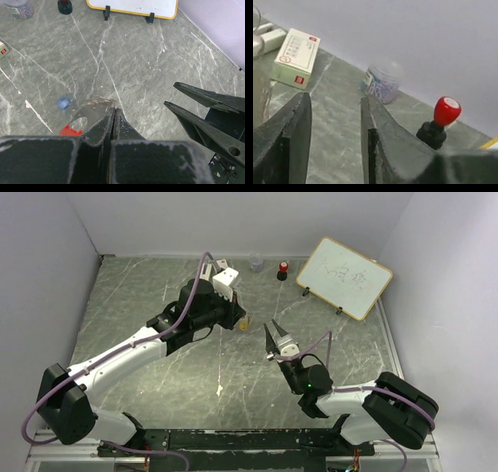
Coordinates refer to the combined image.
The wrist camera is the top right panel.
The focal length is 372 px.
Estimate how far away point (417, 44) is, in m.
0.66
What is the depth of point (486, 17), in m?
0.60
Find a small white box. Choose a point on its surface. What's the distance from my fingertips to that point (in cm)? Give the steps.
Where the fingertips would meet: at (341, 98), depth ≈ 14.9 cm
Small white box: at (295, 59), depth ≈ 55.4 cm
Forward = object depth − fingertip depth = 55.4 − 14.9 = 40.5 cm
Right of the fingertips ≈ -7.7 cm
Down from the fingertips ≈ -1.2 cm
Distance = √(forward² + right² + down²) = √(40.5² + (-7.7)² + (-1.2)²) = 41.2 cm
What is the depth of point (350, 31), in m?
0.69
